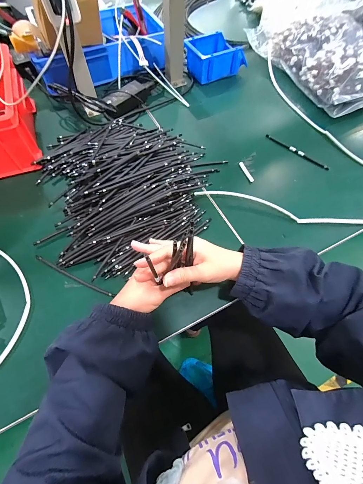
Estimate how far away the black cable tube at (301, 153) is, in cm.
57.5
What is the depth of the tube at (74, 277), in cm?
42.3
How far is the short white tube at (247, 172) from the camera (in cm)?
54.3
